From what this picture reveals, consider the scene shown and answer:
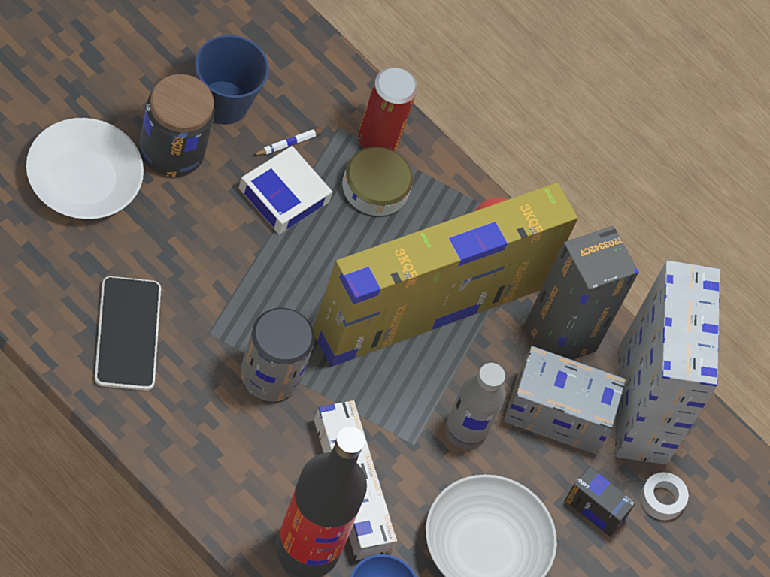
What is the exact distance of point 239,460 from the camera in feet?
10.742

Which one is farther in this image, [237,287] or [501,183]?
[501,183]

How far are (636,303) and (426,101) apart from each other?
463 mm

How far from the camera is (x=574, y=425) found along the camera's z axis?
331.8 cm

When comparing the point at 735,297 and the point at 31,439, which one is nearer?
the point at 31,439

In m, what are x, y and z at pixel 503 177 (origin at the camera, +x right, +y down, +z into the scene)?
(0.184, -0.172, 4.311)

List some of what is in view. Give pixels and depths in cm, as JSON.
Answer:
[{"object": "jar", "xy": [177, 125], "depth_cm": 333.8}, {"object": "cup", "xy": [231, 75], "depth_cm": 350.5}]

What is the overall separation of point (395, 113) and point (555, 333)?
33.8cm

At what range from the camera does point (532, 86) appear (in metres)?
4.402

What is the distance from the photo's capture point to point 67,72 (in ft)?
11.435

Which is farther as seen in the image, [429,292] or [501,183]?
[501,183]

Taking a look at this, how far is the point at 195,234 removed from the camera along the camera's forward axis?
3408mm

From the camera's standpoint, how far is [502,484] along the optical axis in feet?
10.780

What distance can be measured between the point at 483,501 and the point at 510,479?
0.043 meters

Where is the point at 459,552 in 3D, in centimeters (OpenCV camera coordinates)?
(8.8, 31.1, 326.4)

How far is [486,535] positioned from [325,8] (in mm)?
1358

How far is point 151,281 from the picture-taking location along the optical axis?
3.357 meters

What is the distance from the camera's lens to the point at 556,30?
4.461 metres
